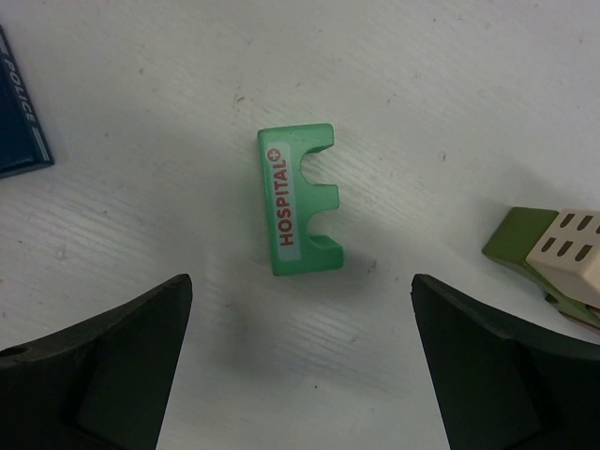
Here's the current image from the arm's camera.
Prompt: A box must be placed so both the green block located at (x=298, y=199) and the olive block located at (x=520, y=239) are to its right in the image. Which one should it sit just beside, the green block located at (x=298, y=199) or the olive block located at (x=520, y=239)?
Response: the green block

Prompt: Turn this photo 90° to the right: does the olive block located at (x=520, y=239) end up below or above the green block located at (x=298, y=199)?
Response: below

